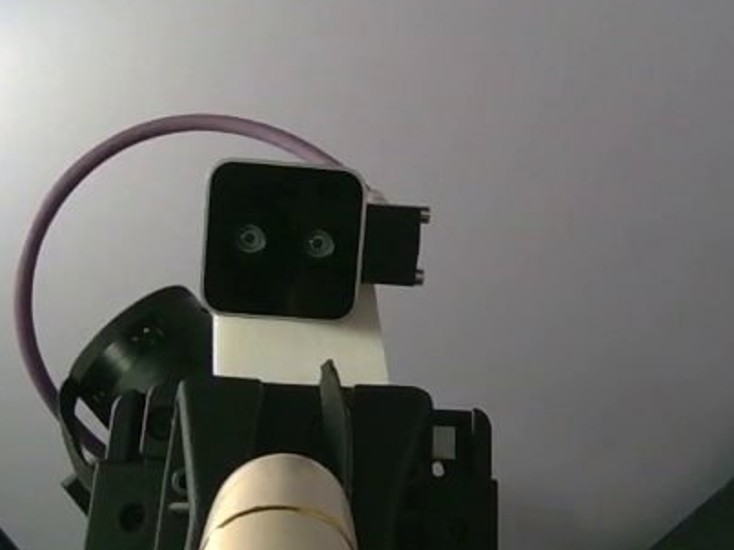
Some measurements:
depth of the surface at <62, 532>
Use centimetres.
Looks like 75.0 centimetres.
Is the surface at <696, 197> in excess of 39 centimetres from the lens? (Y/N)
Y.
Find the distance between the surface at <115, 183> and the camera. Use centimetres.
Depth: 72.8 centimetres.
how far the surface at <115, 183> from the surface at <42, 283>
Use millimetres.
About 111 millimetres.
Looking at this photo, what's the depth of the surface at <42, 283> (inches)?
Roughly 28.6 inches from the viewpoint.
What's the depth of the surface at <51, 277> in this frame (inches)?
It's 28.6 inches away.
